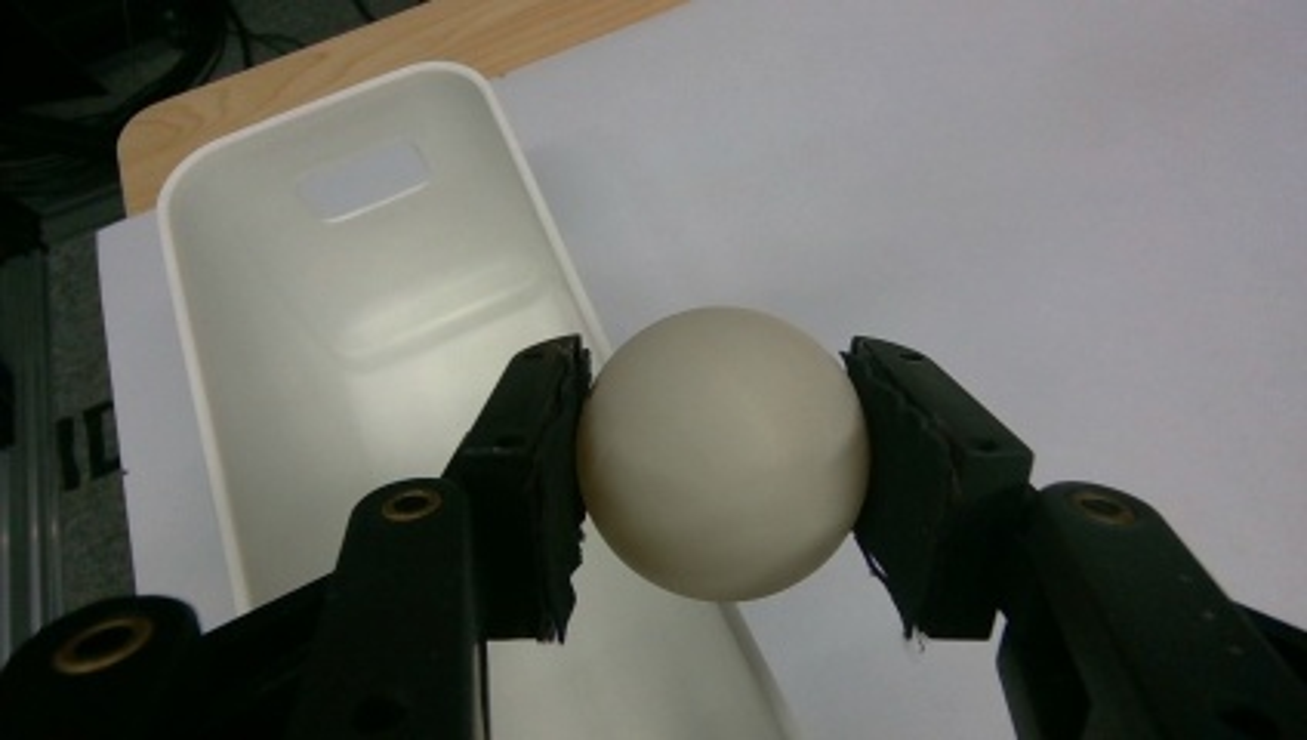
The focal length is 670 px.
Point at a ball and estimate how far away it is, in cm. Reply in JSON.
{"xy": [722, 445], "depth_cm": 8.3}
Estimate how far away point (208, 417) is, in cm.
15.7
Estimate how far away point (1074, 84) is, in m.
0.295
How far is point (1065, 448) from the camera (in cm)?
23.2
